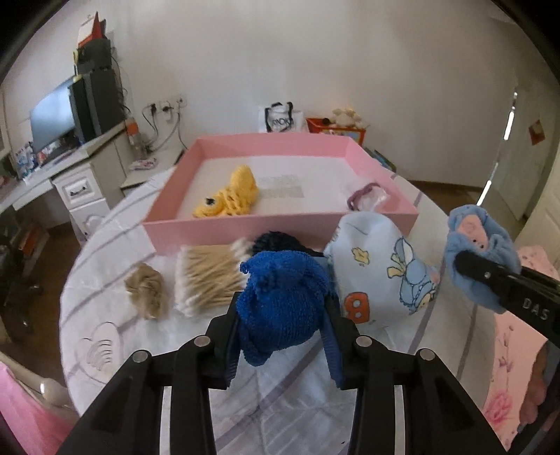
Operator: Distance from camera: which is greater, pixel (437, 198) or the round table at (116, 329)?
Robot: pixel (437, 198)
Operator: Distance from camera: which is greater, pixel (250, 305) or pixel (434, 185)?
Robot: pixel (434, 185)
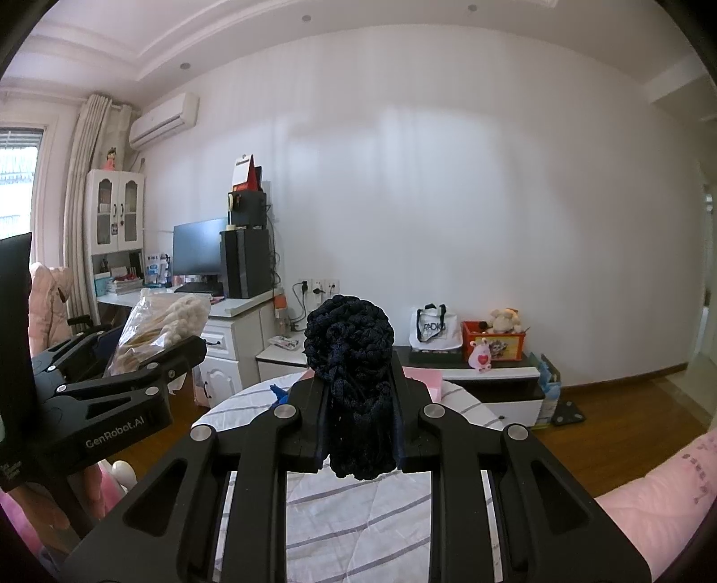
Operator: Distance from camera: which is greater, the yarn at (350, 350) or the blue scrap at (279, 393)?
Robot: the blue scrap
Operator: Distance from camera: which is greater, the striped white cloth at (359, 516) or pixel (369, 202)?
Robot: pixel (369, 202)
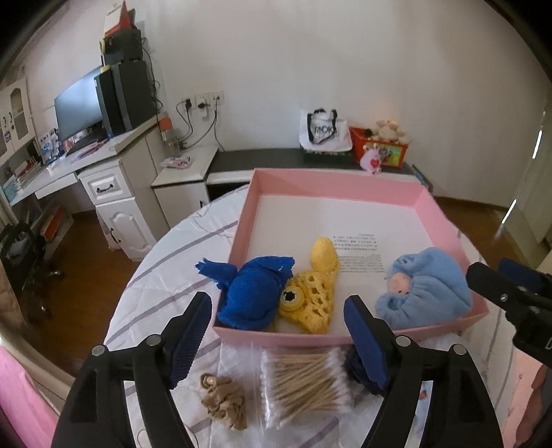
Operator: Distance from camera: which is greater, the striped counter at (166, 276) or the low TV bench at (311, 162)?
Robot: the low TV bench
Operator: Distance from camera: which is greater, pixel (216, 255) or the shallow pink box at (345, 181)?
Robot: the shallow pink box at (345, 181)
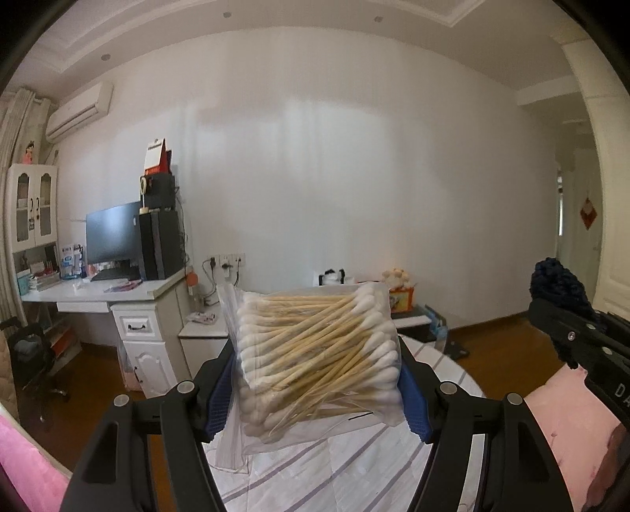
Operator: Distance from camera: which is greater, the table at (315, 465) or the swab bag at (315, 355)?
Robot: the table
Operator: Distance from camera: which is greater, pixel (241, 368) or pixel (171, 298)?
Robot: pixel (171, 298)
